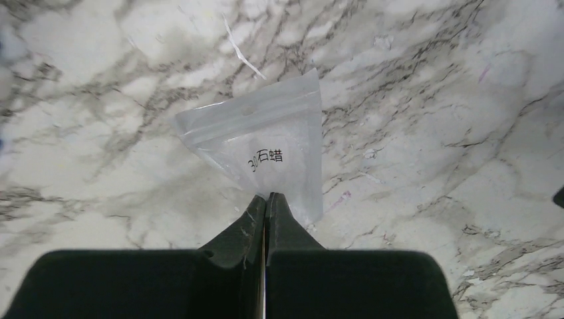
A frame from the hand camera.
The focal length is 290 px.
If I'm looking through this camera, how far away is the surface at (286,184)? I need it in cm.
Approx. 19.6cm.
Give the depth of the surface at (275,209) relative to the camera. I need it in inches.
Approx. 4.6in.
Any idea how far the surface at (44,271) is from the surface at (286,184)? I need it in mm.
Approx. 166mm.
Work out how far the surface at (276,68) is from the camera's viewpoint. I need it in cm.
Approx. 17.2cm.
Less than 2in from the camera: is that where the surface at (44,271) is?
Yes.
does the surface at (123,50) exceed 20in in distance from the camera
No.
